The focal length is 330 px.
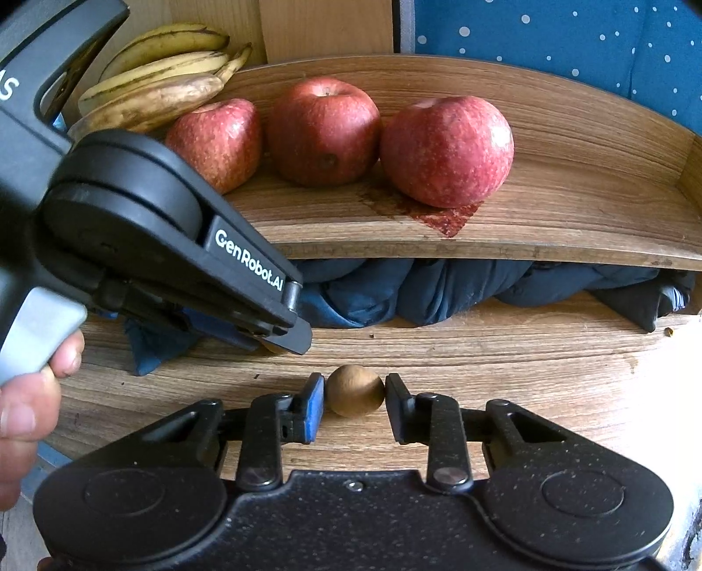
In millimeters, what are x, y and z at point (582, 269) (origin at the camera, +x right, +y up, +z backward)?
(150, 22, -178)

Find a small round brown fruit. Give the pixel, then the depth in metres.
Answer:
(354, 391), 0.134 metres

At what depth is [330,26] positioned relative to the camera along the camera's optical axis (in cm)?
15.9

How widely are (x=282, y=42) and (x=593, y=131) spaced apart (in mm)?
239

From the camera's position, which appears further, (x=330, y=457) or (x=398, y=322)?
(x=398, y=322)

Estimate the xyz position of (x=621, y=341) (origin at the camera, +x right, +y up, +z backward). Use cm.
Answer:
(18.9, -2.8, -17.4)

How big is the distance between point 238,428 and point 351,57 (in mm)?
212

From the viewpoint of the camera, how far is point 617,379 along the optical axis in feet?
0.52

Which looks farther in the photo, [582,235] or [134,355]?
[134,355]

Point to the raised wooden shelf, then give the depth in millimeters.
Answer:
(549, 228), 153 millimeters

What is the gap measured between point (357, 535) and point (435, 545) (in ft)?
0.04

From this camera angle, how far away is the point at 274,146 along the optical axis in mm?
165

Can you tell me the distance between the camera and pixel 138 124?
13.2 cm

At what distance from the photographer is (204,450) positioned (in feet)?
0.21

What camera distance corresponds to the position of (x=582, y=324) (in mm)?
187

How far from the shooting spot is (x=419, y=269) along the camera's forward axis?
183 mm

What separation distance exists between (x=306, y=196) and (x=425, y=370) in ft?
0.39

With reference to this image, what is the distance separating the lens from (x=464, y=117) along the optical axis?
0.12 m

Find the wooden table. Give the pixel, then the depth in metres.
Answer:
[504,364], 0.176 metres
